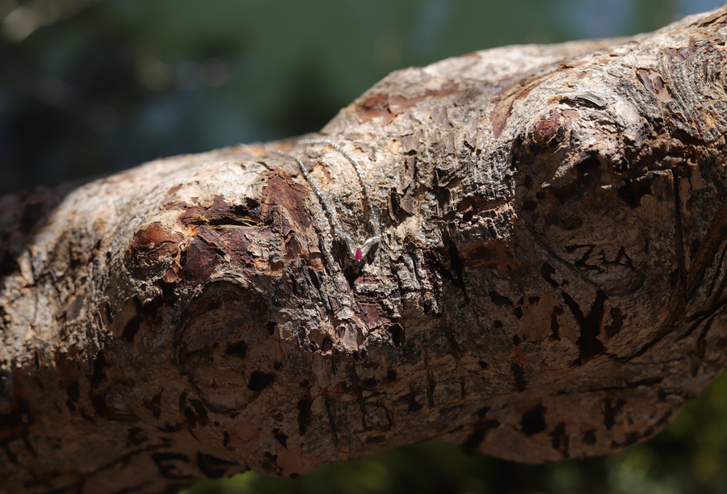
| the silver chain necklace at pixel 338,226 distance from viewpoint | 26 centimeters |
